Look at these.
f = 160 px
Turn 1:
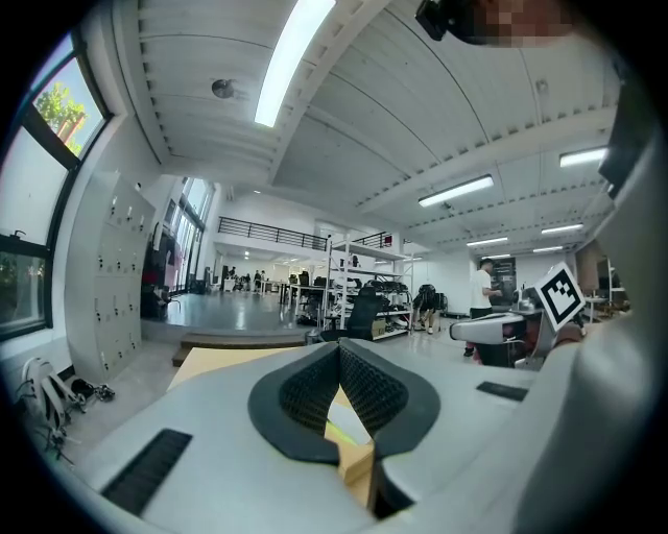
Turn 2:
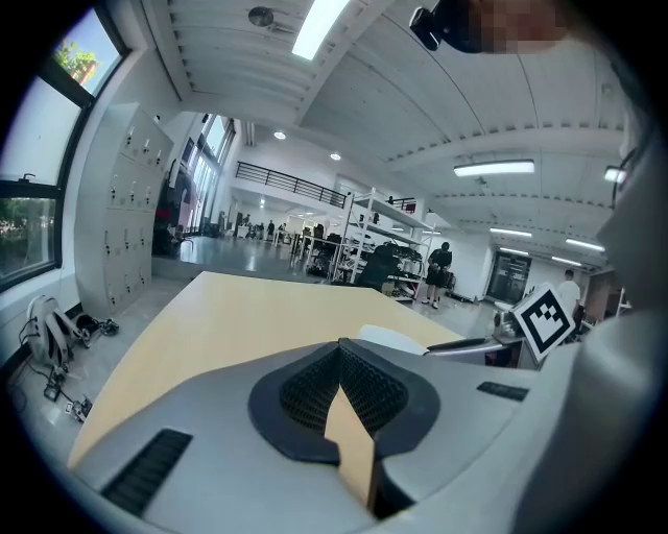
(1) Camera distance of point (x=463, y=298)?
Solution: 496 centimeters
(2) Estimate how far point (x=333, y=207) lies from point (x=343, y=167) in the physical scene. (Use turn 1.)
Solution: 95 centimeters
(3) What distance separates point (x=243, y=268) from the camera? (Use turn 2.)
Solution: 223 centimeters
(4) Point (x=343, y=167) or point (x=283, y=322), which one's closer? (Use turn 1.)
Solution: point (x=343, y=167)
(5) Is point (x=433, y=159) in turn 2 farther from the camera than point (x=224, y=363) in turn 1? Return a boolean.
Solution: true
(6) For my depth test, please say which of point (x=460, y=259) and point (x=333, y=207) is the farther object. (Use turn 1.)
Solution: point (x=460, y=259)
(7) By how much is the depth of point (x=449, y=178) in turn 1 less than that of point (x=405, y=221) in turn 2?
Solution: 119 centimeters
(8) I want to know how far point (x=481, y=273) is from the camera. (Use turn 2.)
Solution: 460 centimeters
